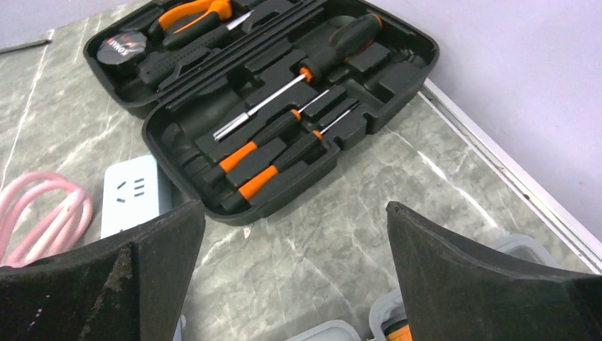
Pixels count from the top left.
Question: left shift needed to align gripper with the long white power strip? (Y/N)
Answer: Y.

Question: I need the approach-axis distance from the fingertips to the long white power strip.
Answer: 6 centimetres.

